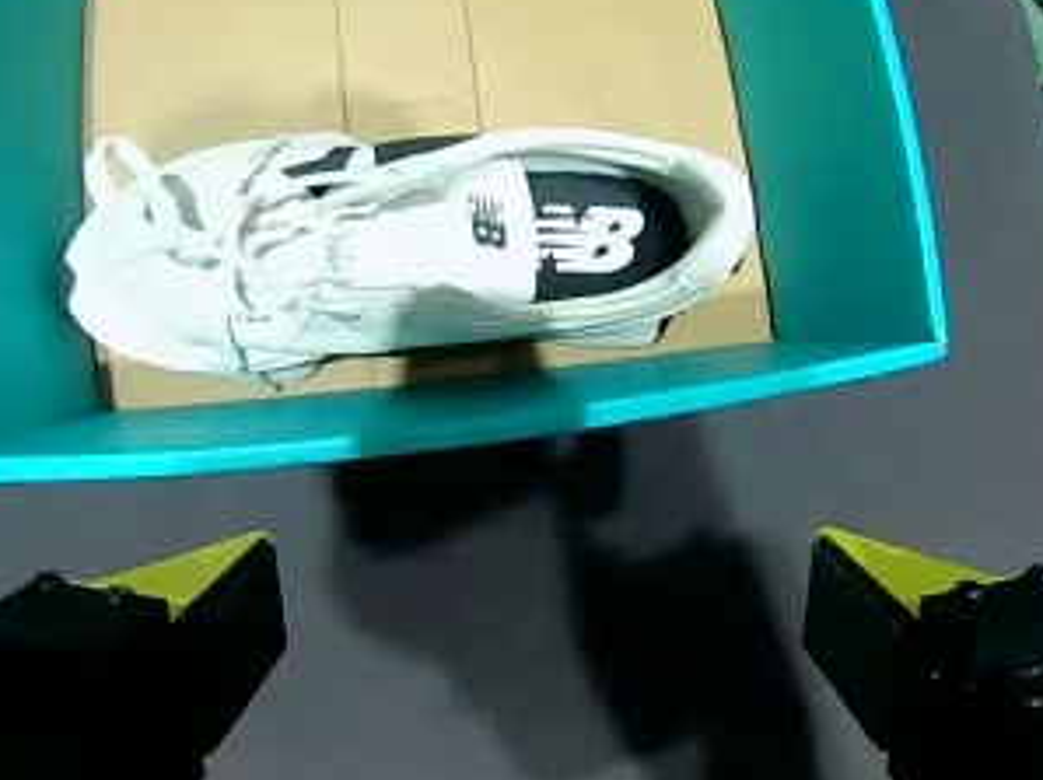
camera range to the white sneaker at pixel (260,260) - 26cm.
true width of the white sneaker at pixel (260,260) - 7cm.
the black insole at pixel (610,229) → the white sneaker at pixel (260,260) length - 15cm.
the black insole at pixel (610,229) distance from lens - 32cm.
